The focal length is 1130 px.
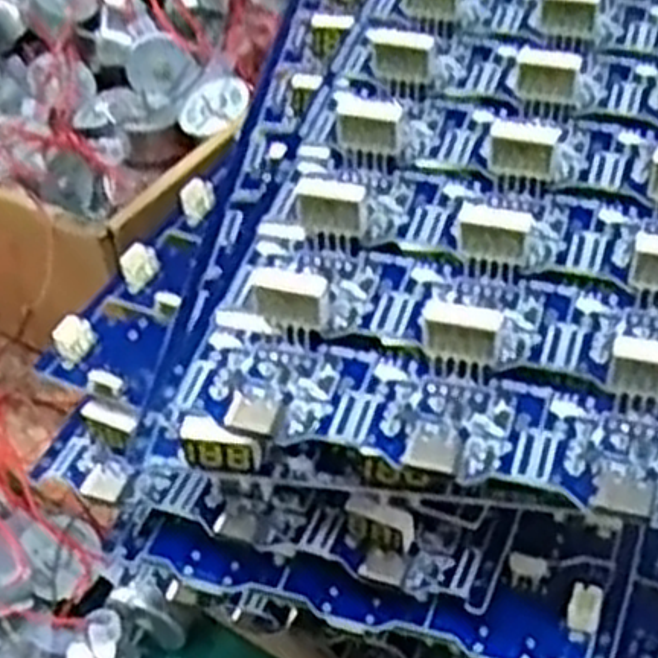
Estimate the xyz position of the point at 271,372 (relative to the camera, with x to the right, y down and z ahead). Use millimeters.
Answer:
(-10, 8, 194)

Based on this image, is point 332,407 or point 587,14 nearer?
point 332,407

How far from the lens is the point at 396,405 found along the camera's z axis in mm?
187

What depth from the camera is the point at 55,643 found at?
289 mm

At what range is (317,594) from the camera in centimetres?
21.9

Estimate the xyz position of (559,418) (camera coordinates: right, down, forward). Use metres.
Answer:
(0.038, 0.015, 0.183)

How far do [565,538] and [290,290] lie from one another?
0.256 ft

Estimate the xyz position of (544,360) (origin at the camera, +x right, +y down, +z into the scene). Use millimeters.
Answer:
(37, 5, 193)

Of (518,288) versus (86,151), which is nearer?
(518,288)

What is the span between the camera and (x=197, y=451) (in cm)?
18.9

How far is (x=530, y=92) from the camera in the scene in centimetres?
23.3

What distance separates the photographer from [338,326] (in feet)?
0.657

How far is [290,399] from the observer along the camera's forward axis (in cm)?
18.9

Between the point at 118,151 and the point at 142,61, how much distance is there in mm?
43

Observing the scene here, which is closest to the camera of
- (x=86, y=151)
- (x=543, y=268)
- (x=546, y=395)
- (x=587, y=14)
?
(x=546, y=395)

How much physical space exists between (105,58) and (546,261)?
24.2cm

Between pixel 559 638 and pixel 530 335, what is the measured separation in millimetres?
57

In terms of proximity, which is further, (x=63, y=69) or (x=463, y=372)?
(x=63, y=69)

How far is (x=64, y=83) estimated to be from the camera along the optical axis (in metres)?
0.404

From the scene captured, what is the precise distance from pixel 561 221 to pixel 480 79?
49mm

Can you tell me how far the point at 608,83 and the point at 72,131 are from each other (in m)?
0.195

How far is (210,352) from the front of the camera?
198 mm

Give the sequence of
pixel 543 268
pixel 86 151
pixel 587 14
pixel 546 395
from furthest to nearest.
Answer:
pixel 86 151, pixel 587 14, pixel 543 268, pixel 546 395
